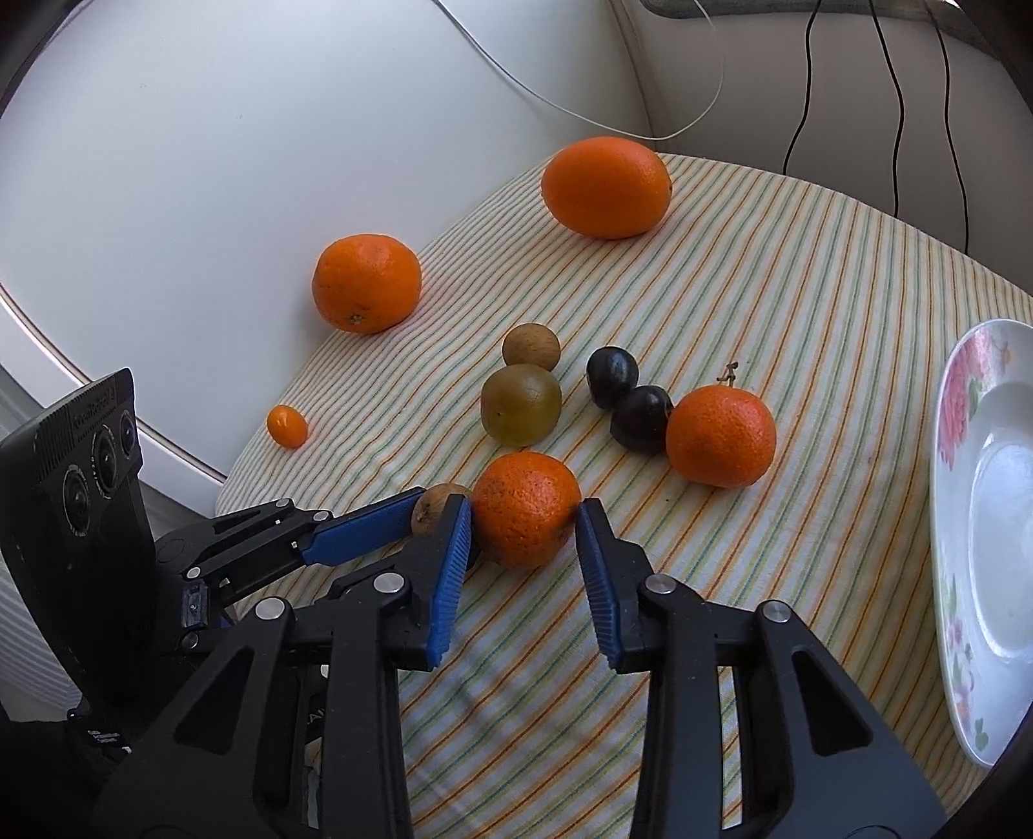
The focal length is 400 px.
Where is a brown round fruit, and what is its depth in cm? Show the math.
Pixel: (532, 342)
Endpoints: (503, 341), (560, 349)
Span in pixels = sqrt((560 - 503)^2 + (349 - 341)^2) = 58 px
Physical span: about 2.4 cm
Depth = focal length * physical span / span in pixels = 400 * 2.4 / 58 = 16.6 cm
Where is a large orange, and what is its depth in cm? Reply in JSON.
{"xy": [604, 188], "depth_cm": 18.0}
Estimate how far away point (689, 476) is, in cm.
11.5
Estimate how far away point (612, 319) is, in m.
0.18
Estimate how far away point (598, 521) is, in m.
0.10
